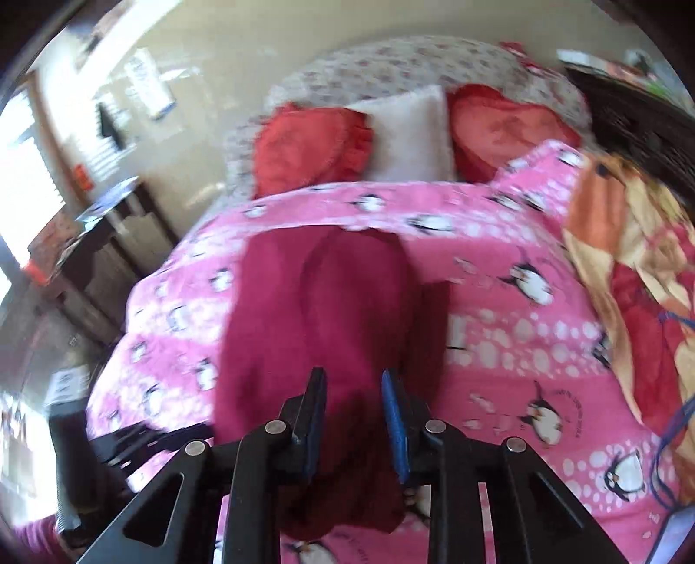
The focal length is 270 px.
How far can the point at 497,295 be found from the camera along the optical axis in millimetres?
222

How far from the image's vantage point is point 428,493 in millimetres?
162

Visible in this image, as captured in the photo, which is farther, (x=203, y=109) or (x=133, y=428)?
(x=203, y=109)

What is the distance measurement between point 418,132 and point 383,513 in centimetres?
75.8

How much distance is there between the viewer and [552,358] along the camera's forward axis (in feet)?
0.636

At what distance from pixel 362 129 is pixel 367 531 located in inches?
28.99

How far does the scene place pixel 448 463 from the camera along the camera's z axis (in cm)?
5.9

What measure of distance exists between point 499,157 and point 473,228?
501 mm

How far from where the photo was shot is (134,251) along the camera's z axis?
1.727m

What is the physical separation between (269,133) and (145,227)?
4.909 feet

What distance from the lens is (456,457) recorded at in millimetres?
61

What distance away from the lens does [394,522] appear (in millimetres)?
138

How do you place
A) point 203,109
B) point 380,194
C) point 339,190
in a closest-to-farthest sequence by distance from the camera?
point 380,194, point 339,190, point 203,109

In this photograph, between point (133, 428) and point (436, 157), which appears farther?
point (436, 157)

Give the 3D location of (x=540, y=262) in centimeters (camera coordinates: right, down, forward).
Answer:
(19.0, -4.5, 21.5)

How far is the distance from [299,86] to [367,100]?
0.242 meters

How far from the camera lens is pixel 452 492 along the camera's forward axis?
0.162ft

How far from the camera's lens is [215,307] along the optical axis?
0.335 m

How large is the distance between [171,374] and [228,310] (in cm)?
14.4

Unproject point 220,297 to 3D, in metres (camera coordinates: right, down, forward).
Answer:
(-0.175, -0.015, 0.337)

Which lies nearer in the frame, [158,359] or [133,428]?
[133,428]

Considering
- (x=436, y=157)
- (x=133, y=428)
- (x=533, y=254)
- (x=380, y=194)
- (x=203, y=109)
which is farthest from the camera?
(x=203, y=109)

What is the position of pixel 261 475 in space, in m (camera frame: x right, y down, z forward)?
(-0.022, 0.042, 0.055)
